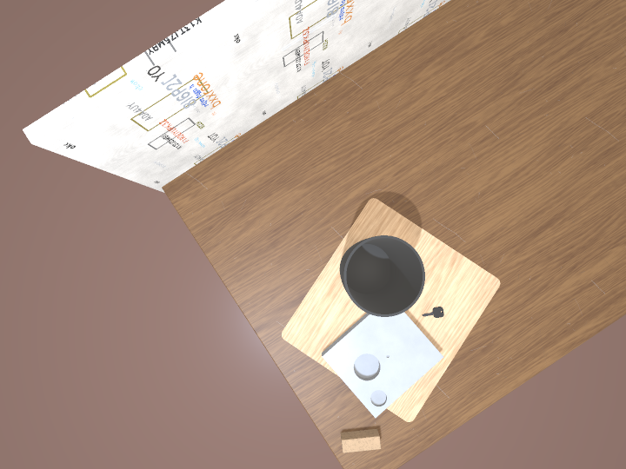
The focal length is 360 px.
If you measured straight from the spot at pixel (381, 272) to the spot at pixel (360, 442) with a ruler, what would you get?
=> approx. 333 millimetres
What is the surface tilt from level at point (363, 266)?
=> approx. 0 degrees
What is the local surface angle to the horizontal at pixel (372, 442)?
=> approx. 0 degrees
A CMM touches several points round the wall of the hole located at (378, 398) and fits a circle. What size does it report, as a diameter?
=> approx. 32 millimetres
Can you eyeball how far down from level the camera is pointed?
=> approx. 88 degrees
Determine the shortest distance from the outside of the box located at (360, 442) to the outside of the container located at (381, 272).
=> approx. 267 millimetres
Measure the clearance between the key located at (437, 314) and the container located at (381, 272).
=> approx. 92 millimetres
